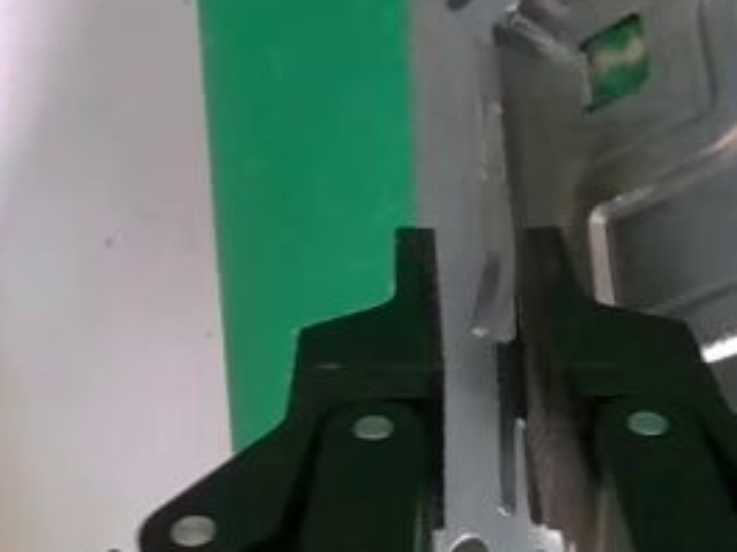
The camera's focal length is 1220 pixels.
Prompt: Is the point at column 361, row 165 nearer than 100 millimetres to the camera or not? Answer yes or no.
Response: No.

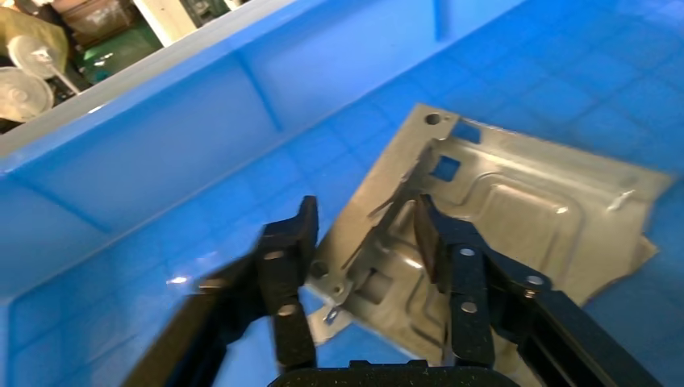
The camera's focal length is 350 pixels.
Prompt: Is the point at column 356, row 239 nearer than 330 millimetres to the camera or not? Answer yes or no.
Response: Yes.

